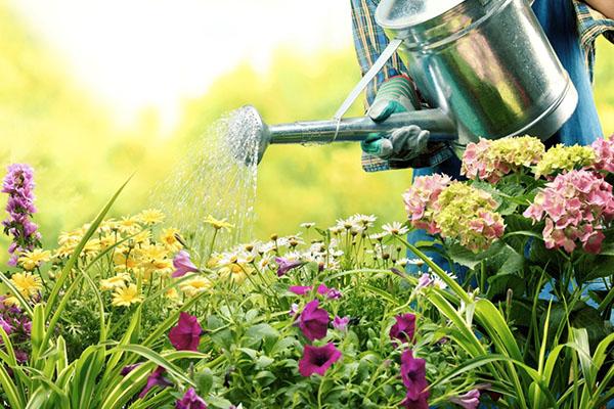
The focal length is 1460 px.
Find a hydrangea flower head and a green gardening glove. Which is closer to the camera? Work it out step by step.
Hydrangea flower head: at (500, 157), depth: about 197.3 cm
Green gardening glove: at (397, 137), depth: about 222.5 cm
Comparison: 197.3 < 222.5
Closer to the camera: hydrangea flower head
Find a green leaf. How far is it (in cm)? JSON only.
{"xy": [78, 253], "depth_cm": 175.7}
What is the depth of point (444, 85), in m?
2.268
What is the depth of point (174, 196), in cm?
235.1
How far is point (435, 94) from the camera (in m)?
2.298
